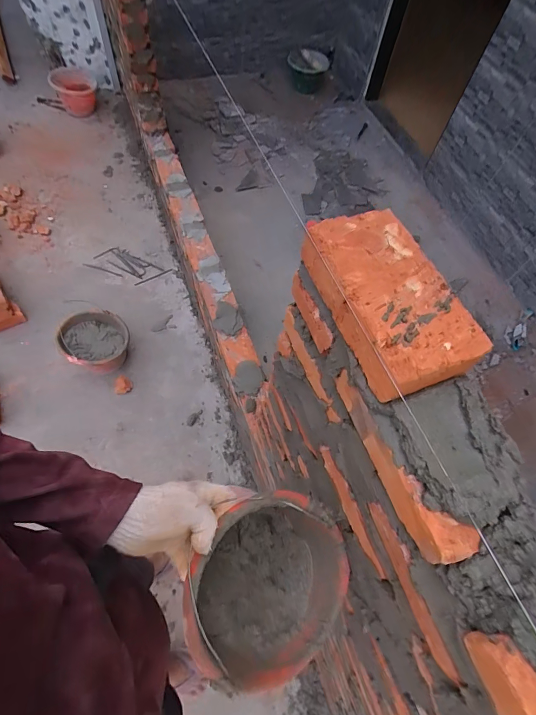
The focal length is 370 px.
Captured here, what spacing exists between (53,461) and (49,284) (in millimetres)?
1558

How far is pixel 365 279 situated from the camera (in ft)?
1.16

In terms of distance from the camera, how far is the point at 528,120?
4.946 feet

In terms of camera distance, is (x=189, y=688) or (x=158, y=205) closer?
(x=189, y=688)

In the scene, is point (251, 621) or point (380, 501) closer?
point (380, 501)

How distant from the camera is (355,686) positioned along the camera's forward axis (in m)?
0.72

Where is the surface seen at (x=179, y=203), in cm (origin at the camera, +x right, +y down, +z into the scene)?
(-35.4, -61.3, 147.0)

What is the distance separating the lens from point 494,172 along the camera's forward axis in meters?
1.69

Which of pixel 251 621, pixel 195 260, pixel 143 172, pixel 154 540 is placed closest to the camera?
pixel 154 540

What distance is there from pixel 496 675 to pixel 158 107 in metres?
2.00

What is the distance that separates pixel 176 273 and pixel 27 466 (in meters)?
1.47

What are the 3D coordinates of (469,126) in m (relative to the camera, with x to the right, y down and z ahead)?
(0.935, -1.071, 1.724)

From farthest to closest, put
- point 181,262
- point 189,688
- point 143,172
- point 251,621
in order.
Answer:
point 143,172 > point 181,262 > point 189,688 > point 251,621

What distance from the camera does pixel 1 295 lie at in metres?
1.44

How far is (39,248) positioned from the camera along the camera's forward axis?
5.477ft

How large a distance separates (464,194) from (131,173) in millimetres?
1731

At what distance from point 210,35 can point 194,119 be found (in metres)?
0.56

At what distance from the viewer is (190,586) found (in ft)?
1.30

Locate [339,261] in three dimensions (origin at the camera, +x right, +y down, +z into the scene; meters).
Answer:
(0.070, -0.093, 0.361)

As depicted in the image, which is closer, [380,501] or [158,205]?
[380,501]

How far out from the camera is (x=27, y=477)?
343 mm

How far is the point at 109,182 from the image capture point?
2017 millimetres

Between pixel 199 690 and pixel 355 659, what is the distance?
609 mm
